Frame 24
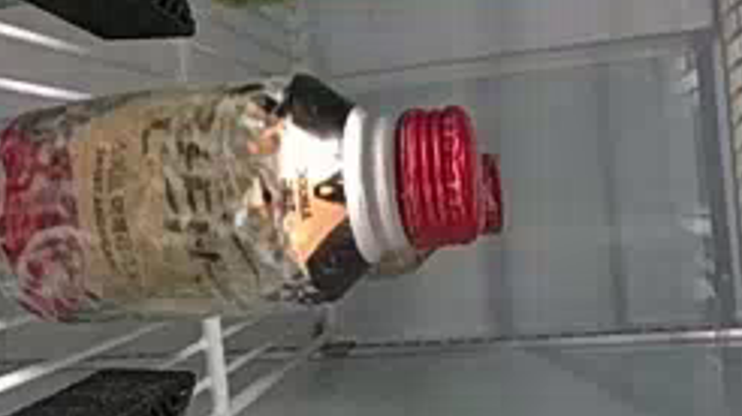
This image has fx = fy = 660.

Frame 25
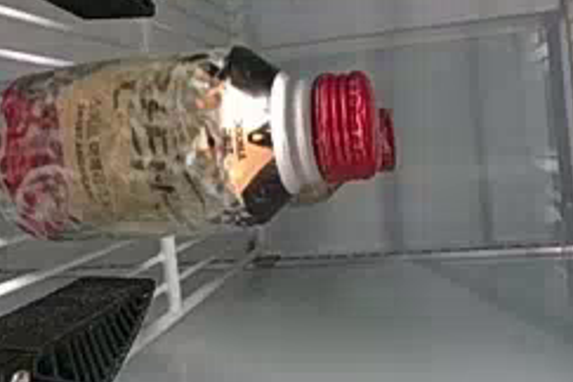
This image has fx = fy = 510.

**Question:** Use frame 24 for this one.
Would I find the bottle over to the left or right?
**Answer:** left

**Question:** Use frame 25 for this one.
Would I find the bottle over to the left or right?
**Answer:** left

